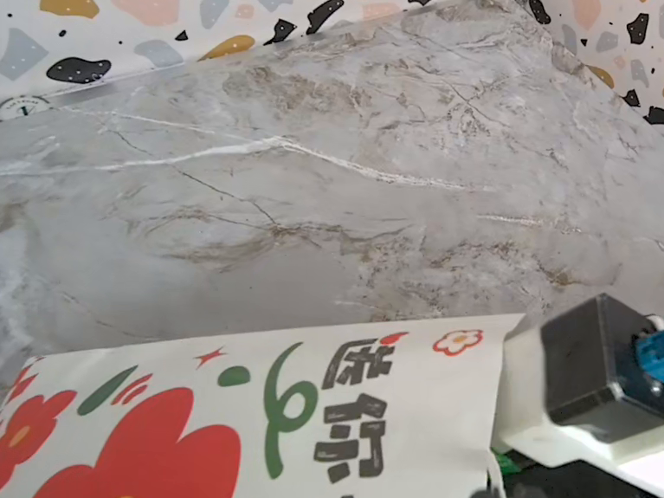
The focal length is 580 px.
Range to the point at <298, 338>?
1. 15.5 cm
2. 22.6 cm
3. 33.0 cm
2
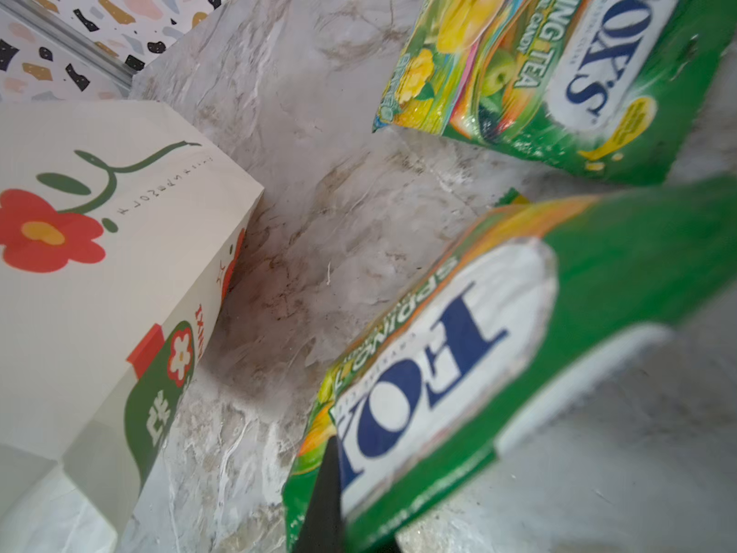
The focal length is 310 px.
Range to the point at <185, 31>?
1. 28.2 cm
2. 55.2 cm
2
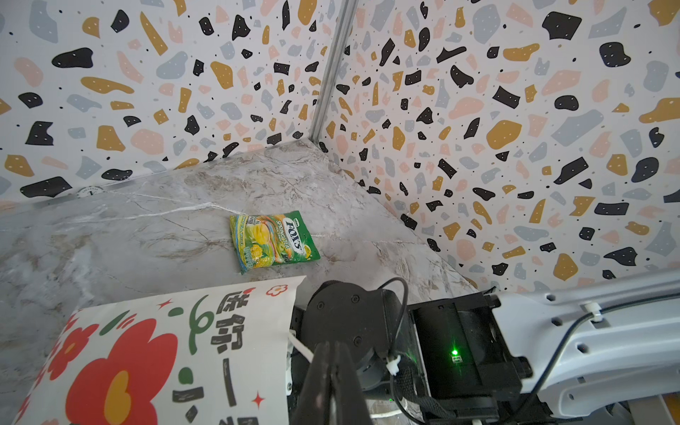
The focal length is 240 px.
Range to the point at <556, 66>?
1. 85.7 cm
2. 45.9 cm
2
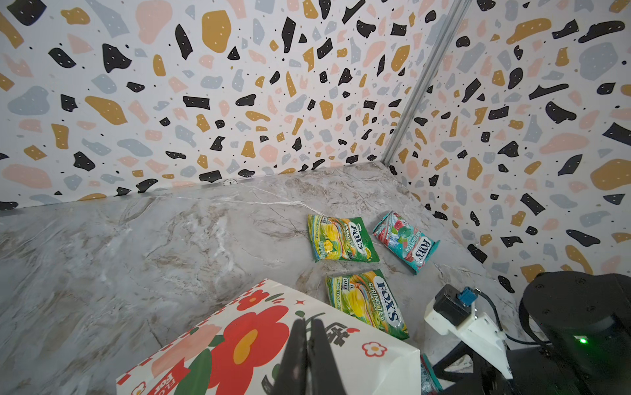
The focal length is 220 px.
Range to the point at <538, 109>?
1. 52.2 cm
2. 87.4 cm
1
